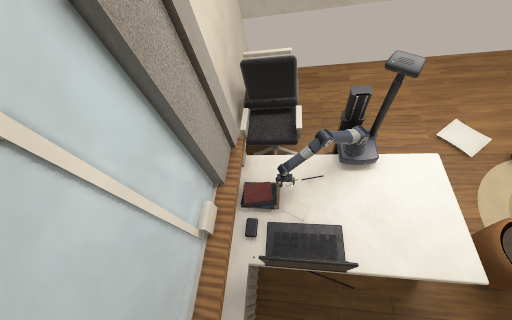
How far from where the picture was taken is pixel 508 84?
9.044 ft

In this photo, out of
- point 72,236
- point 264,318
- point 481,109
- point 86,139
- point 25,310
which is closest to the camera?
point 25,310

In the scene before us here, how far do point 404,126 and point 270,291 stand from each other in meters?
2.48

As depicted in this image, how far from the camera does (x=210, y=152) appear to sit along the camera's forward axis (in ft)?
4.11

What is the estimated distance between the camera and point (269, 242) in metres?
1.53

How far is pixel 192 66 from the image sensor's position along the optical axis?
1.04m

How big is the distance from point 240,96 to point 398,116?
204.5 cm

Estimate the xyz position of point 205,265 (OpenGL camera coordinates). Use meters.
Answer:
(-0.292, -0.611, -1.248)

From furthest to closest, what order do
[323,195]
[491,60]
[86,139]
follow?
[491,60], [323,195], [86,139]

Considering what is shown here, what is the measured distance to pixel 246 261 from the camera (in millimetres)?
1511

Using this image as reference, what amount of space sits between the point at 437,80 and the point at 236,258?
350.3 cm

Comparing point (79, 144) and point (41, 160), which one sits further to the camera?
point (79, 144)

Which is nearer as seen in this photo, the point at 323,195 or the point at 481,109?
the point at 323,195

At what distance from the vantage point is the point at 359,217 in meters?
1.54

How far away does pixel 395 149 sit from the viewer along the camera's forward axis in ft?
8.38

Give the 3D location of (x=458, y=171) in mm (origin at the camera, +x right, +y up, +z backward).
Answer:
(2170, -123, -2310)

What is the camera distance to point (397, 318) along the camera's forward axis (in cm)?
178.9

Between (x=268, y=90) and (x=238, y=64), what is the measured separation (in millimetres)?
665

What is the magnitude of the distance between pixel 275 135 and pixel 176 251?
1503mm

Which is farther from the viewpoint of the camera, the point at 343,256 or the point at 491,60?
the point at 491,60

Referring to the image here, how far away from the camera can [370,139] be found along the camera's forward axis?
1.73 m

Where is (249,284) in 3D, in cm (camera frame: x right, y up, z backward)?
(-5.2, -98.9, -171.3)

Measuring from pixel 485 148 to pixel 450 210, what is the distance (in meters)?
1.60
